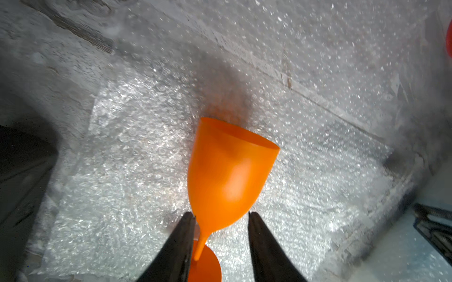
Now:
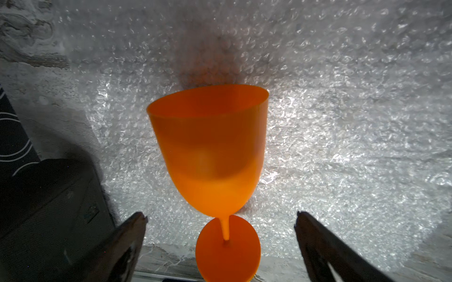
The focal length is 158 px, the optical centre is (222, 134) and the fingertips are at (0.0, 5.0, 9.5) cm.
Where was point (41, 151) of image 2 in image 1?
out of view
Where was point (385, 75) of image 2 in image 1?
[316, 156]
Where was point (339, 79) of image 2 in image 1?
[298, 149]
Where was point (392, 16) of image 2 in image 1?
[324, 128]
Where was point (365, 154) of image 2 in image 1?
[299, 201]
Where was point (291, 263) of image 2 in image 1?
out of view
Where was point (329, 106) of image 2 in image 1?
[290, 164]
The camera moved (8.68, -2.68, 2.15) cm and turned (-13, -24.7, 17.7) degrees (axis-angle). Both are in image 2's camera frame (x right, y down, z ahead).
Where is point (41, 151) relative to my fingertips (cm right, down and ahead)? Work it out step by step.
In image 1: out of view, so can't triangulate
Depth by eye ≈ 20.9 cm
Right of the camera ≈ -24.1 cm
Down from the camera ≈ 2.2 cm
From the fingertips = (right, down, depth) − fingertips = (-24.1, 2.2, 20.9) − (0.0, 5.0, 9.5) = (-24.1, -2.8, 11.4) cm
Is that point where the fingertips would close? no
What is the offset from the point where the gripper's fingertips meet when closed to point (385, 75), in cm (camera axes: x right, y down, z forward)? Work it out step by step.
In image 1: (316, 156)
Lens distortion: small
Corrected for the turn = (316, 156) rotated by (13, 24.7, -17.7) degrees = (452, 61)
Disparity in x = 452 − 385 = 67 px
Pixels from centre = 452 − 222 = 230 px
Depth = (focal length × move right − pixels from centre × move ahead) ÷ disparity = (158 × 8.68 − 230 × 2.15) ÷ 67 = (1371.44 − 494.5) ÷ 67 = 876.94 ÷ 67 = 13.1 cm
Right of the camera ≈ 13.5 cm
Down from the camera ≈ -4.6 cm
From the fingertips = (right, down, depth) − fingertips = (13.5, -4.6, 13.1) − (0.0, 5.0, 9.5) = (13.5, -9.6, 3.6) cm
Is that point where the fingertips would close? no
